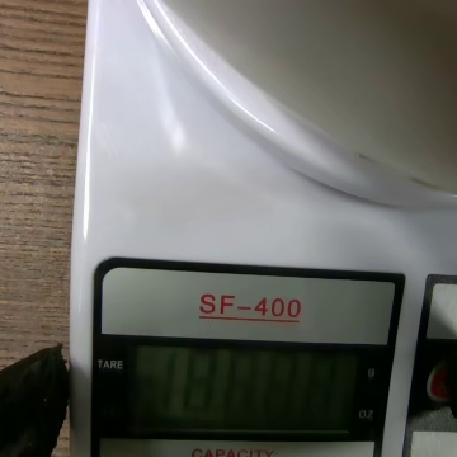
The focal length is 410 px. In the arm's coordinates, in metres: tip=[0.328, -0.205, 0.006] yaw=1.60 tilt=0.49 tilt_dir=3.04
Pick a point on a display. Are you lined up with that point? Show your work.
Display: pixel (244, 382)
Spot straight below the gripper: (264, 375)
Offset right in the image ≈ -0.005 m
Offset up in the image ≈ -0.001 m
Image right, in the arm's axes = (cos(yaw), sin(yaw)) = (cos(1.60), sin(1.60)) = (-0.029, 1.000)
Image up, in the arm's axes = (-sin(yaw), cos(yaw)) = (-1.000, -0.029)
Move = offset right * image right + offset up * image up = -0.005 * (-0.029, 1.000) + (-0.001) * (-1.000, -0.029) = (0.001, -0.005) m
Goal = tip + move = (0.328, -0.205) + (0.001, -0.005) = (0.329, -0.210) m
Distance to move = sqrt(0.001^2 + (-0.005)^2) = 0.005 m
Lined up (within 0.02 m)? 0.005 < 0.02, so yes
